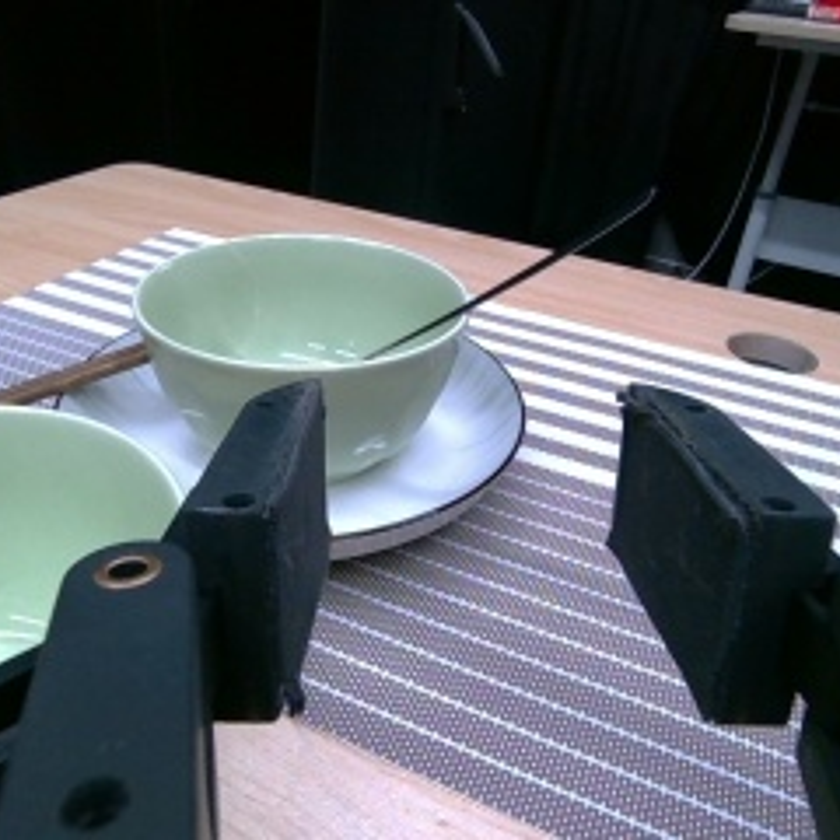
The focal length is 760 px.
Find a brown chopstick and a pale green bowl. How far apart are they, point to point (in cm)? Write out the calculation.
Brown chopstick: pixel (110, 362), depth ≈ 31.1 cm
Pale green bowl: pixel (267, 309), depth ≈ 33.3 cm
Offset in the image plane ≈ 6.5 cm
Depth offset = 33.3 − 31.1 = 2.2 cm
Total distance = √(offset in the image plane² + depth offset²) = √(6.5² + 2.2²) = 6.9 cm
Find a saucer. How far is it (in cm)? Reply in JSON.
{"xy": [467, 456], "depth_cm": 30.5}
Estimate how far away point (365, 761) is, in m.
0.205
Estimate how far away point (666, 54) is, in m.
1.823
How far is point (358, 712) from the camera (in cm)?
21.8
